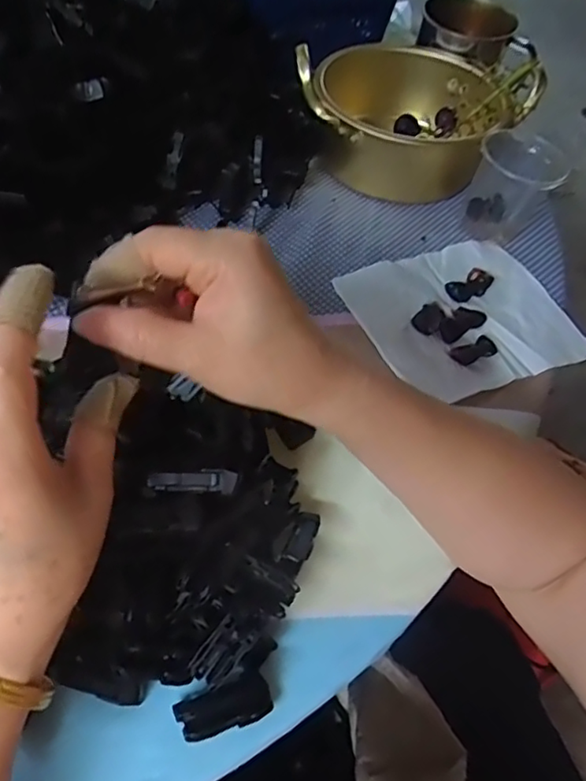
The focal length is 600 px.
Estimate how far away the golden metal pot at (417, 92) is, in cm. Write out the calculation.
Edges: (295, 62), (547, 84)
Actual size ≈ 22.9 cm
Apparent size = sqrt((547 - 295)^2 + (84 - 62)^2) = 253 px
Distance from the camera = focal length * actual size / apparent size = 600 * 22.9 / 253 = 54.3 cm
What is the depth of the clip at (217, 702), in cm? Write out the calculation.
Edges: (182, 727), (269, 688)
Actual size ≈ 4.7 cm
Apparent size = sqrt((269 - 182)^2 + (727 - 688)^2) = 95 px
Distance from the camera = focal length * actual size / apparent size = 600 * 4.7 / 95 = 29.7 cm
